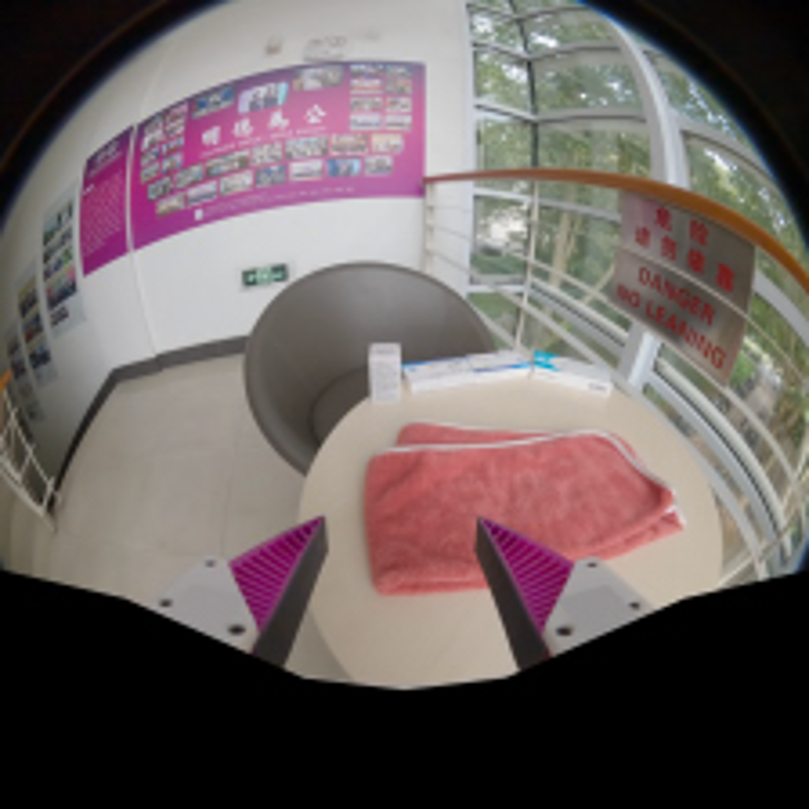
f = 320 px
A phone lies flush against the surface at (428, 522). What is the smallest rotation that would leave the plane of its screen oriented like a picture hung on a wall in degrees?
88°

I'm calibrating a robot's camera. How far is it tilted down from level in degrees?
37°

